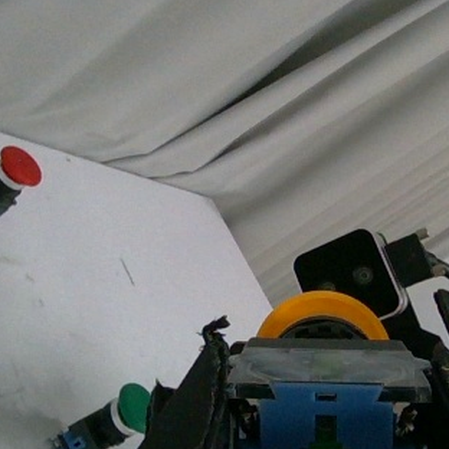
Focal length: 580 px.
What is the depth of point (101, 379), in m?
0.512
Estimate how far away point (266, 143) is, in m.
0.847
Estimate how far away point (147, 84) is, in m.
0.608
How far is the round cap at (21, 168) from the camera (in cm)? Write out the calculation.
Real size ~ 3.6 cm
Opposite edges: (2, 149), (36, 183)
Size in the image = sqrt((36 - 2)**2 + (183 - 149)**2) = 48 px
Distance from the camera = focal length * real size / size in the image = 580 * 3.6 / 48 = 43.5 cm
